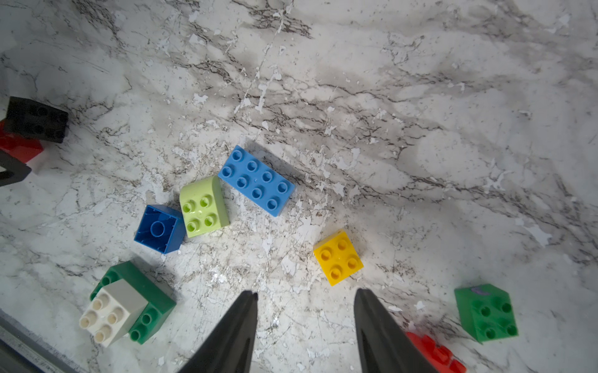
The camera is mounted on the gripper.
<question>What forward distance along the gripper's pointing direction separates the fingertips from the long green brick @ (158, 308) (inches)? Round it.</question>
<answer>The approach-axis offset between the TCP and the long green brick @ (158, 308) is 2 inches.</answer>
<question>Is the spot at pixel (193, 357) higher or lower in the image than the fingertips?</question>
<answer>The spot at pixel (193, 357) is lower in the image.</answer>
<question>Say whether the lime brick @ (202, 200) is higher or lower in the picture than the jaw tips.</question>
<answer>In the picture, the lime brick @ (202, 200) appears higher than the jaw tips.</answer>
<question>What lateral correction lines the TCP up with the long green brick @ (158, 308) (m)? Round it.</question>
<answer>Taken left-right from the claw, the long green brick @ (158, 308) is located 0.13 meters left.</answer>
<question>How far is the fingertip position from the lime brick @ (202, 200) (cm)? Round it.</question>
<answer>Measured at the fingertips, my distance to the lime brick @ (202, 200) is 13 centimeters.</answer>
